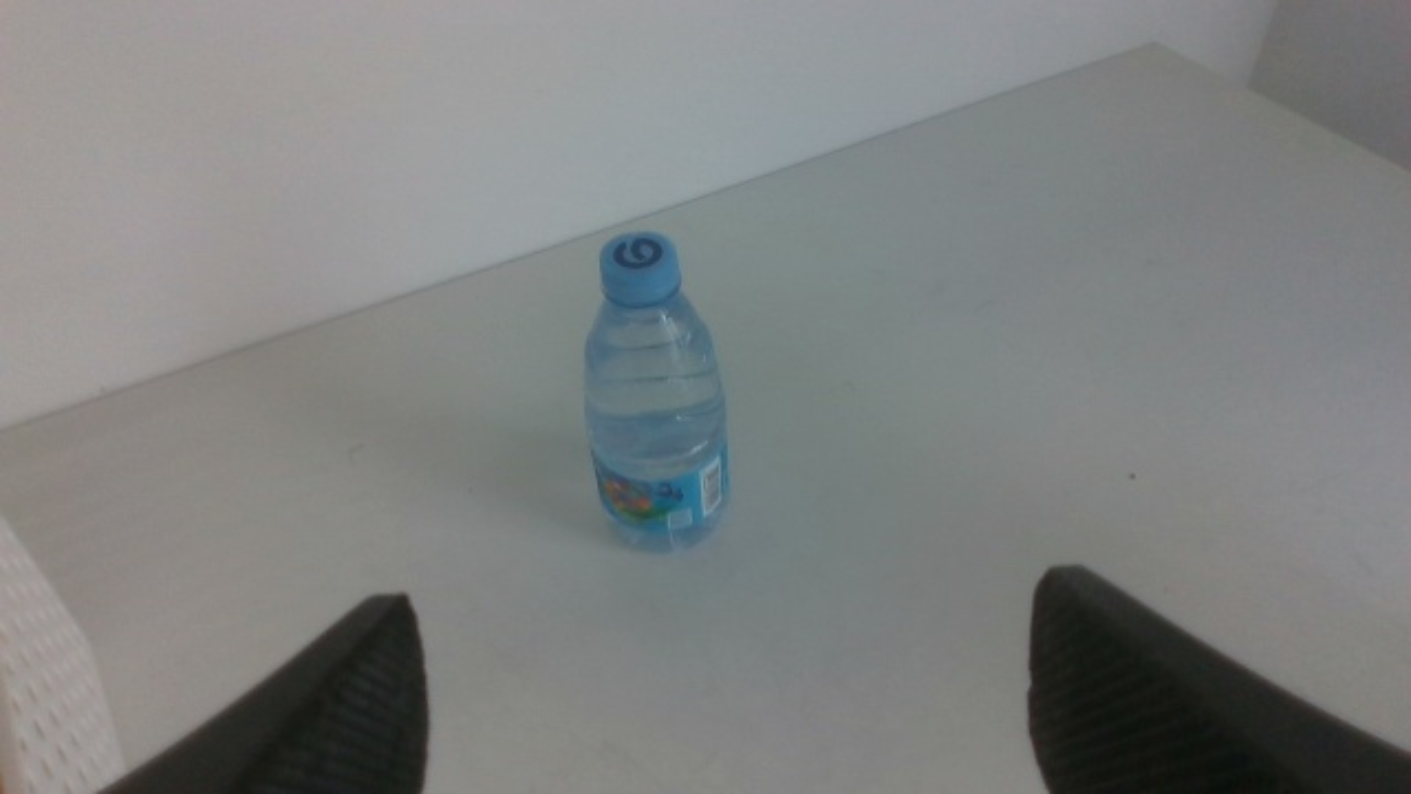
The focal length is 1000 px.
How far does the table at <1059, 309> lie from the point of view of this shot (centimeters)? Around 60.9 centimeters.
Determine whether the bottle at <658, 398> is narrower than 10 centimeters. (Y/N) Y.
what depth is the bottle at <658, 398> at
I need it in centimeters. Around 41.5 centimeters.
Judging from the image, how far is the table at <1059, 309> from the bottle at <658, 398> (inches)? Around 12.1 inches.
